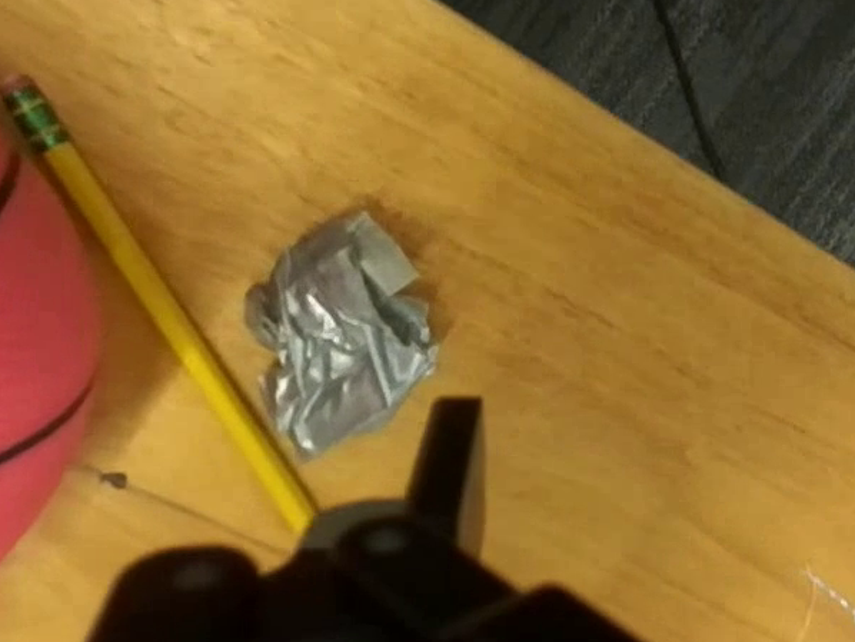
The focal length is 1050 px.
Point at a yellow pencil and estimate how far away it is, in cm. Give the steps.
Pixel: (165, 305)
Edge pixels: (10, 83), (311, 524)
Apparent size = sqrt((311 - 10)^2 + (524 - 83)^2) = 534 px
Real size ≈ 12.8 cm
Distance = focal length * real size / apparent size = 1050 * 12.8 / 534 = 25.2 cm
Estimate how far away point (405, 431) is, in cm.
27.7
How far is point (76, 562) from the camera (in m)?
0.267
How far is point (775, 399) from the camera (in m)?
0.298
